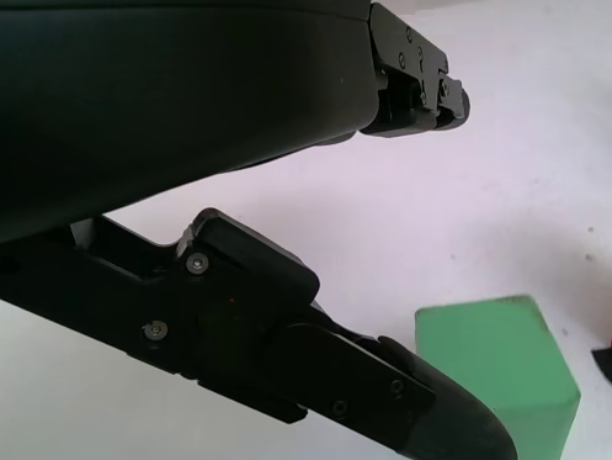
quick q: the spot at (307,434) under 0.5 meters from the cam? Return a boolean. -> True
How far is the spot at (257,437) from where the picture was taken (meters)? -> About 0.234 meters.
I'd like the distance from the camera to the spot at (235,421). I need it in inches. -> About 9.5 inches.
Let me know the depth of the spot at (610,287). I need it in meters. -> About 0.256 meters.
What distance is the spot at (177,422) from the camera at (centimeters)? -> About 24.9 centimeters.
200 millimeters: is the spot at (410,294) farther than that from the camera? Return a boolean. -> True
